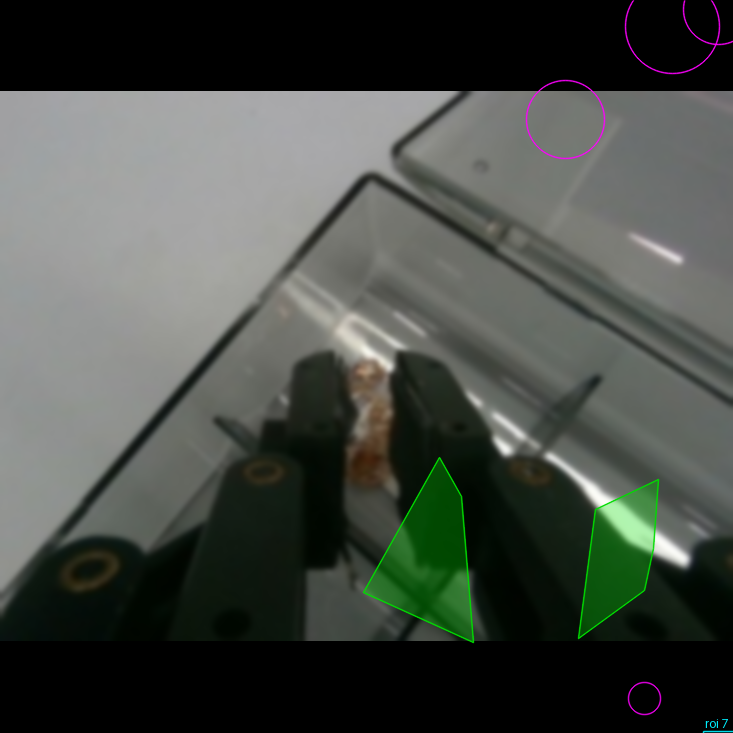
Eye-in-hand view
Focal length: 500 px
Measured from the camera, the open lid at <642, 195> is 0.15m away.
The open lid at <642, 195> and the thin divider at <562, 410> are 0.07m apart.
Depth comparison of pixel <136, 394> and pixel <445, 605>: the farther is pixel <136, 394>.
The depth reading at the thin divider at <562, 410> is 0.13m.
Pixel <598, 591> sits 0.05m from the camera.
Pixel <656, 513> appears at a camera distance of 0.12m.
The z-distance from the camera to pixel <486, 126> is 0.15m.
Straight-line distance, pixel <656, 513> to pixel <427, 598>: 0.06m.
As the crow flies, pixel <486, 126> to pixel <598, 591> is 0.14m.
